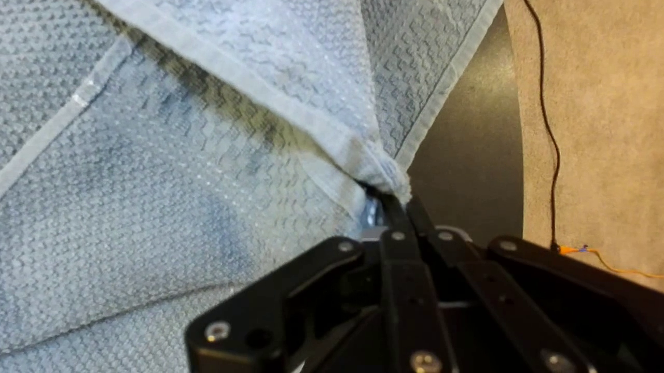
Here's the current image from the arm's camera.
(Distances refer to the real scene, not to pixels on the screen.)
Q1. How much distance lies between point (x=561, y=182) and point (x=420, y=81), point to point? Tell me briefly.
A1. Estimated: 152.3 cm.

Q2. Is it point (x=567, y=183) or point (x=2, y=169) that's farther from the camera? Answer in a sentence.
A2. Point (x=567, y=183) is further away.

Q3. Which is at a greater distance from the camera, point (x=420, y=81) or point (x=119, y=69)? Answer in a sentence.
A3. It would be point (x=420, y=81).

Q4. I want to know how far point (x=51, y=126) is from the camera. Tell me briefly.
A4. Maybe 16.6 cm.

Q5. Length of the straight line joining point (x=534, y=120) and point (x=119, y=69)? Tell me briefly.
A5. Best guess: 151.4 cm.

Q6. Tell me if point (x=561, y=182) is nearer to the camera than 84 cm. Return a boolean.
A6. False

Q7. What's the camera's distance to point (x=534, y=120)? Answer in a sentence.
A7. It's 141.5 cm away.

